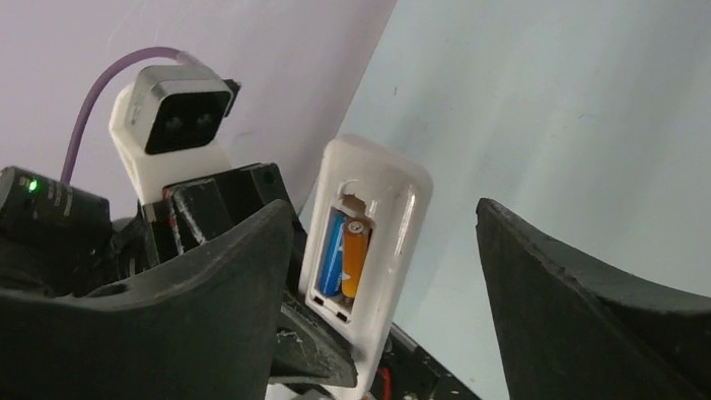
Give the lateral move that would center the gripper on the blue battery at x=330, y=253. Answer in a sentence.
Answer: The side offset from the fingertips to the blue battery at x=330, y=253 works out to 23 millimetres left.
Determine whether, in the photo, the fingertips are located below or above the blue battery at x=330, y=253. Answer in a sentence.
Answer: The fingertips appear above the blue battery at x=330, y=253 in the photo.
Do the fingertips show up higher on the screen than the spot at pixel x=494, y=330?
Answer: Yes.
